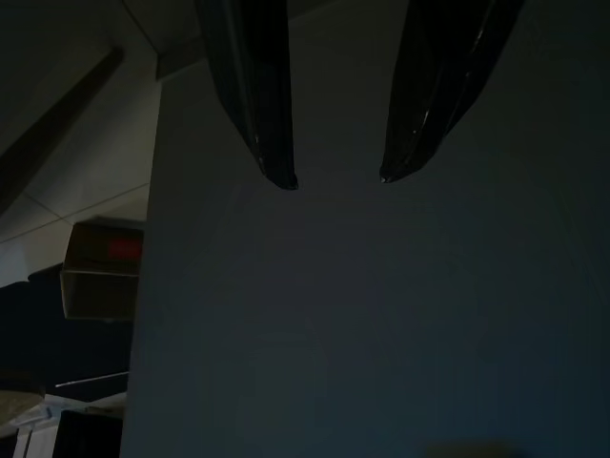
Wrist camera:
estimated depth of the spot at (169, 72)	77.7 centimetres.
Euclidean distance the spot at (264, 138) to the spot at (224, 52)	1.9 centimetres.
camera-to-spot at (251, 139) distance	7.9 centimetres.
farther object (the spot at (262, 99) | the spot at (398, 141))	The spot at (398, 141).
closer to viewer the spot at (224, 52) vs the spot at (284, 151)	The spot at (224, 52).
depth reading for the spot at (264, 138)	7.8 centimetres.
